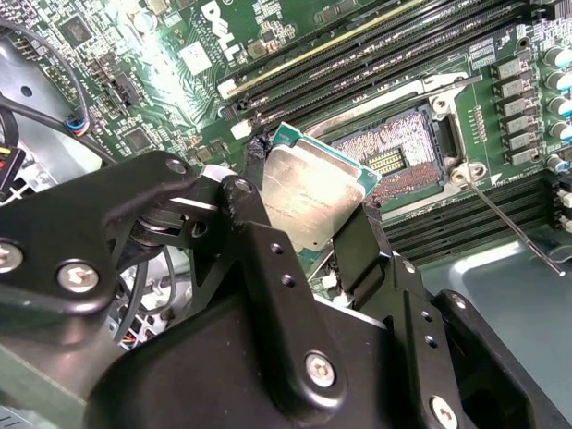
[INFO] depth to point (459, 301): 112 mm
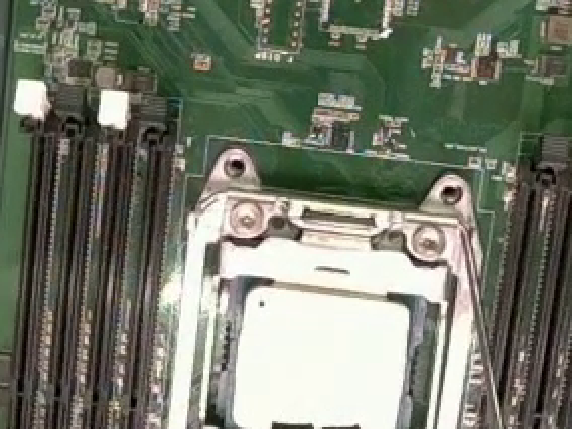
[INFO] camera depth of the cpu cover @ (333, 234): 202 mm
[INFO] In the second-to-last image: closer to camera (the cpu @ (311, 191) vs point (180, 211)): point (180, 211)
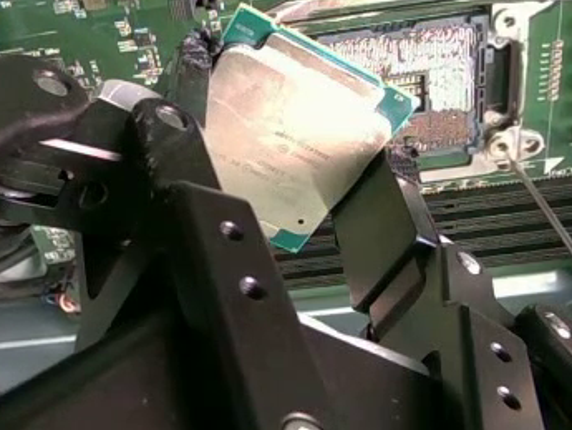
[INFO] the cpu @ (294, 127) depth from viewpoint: 141 mm
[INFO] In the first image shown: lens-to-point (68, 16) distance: 169 mm
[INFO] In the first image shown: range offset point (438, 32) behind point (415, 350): 89 mm
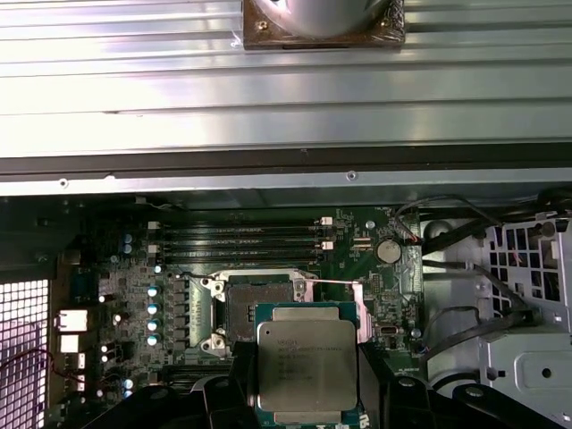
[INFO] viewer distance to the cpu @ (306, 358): 150 mm
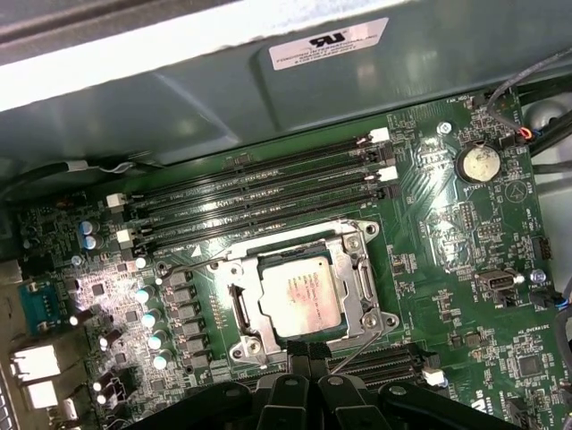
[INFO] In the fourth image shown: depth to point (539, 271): 249 mm
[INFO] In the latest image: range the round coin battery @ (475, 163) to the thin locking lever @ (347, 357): 132 mm
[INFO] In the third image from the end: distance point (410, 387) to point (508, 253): 190 mm
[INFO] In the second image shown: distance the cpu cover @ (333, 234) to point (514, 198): 47 mm
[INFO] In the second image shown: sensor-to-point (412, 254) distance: 203 mm
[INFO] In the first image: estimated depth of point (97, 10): 168 mm
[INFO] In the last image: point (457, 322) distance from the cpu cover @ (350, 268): 73 mm
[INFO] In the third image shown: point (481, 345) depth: 99 mm
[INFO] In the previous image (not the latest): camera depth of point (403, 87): 339 mm
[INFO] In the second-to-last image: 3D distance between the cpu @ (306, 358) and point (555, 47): 388 mm
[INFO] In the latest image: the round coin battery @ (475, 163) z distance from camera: 193 mm
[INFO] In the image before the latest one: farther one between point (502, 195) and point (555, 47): point (555, 47)
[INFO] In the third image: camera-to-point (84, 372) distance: 69 mm
